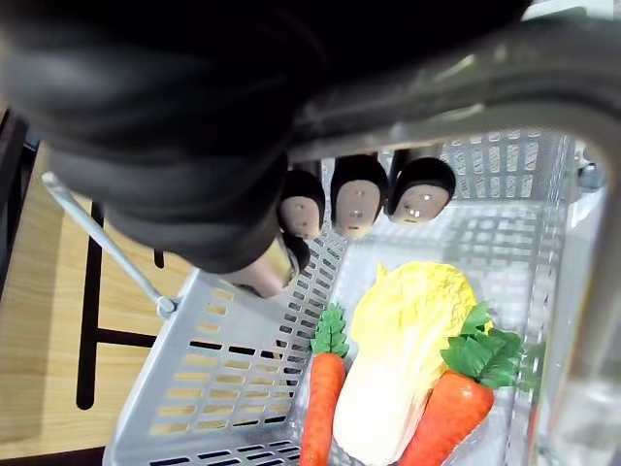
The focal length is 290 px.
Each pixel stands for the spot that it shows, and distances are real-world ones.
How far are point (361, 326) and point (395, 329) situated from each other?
34mm

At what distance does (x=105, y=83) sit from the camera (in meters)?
0.042

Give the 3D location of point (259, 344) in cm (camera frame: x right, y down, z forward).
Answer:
(-4.0, 9.2, 27.3)

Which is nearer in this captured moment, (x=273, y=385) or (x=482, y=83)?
(x=482, y=83)

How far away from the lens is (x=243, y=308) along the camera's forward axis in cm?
25.2

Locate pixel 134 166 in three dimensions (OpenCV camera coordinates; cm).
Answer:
(-3.1, -1.4, 5.4)

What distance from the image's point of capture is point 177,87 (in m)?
0.045

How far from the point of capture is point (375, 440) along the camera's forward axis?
240mm

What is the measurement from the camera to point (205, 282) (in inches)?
8.71

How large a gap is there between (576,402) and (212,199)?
0.123 m

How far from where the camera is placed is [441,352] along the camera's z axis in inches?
9.61

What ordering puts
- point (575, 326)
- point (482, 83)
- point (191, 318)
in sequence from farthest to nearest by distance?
1. point (191, 318)
2. point (575, 326)
3. point (482, 83)

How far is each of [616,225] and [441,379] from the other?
0.224 m

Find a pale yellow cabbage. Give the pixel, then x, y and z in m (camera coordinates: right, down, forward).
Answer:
(397,369), at (0.081, 0.107, 0.251)

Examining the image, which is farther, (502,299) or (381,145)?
(502,299)

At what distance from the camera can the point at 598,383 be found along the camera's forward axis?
79 mm

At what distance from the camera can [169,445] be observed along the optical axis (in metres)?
0.216

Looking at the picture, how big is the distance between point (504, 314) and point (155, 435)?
291mm
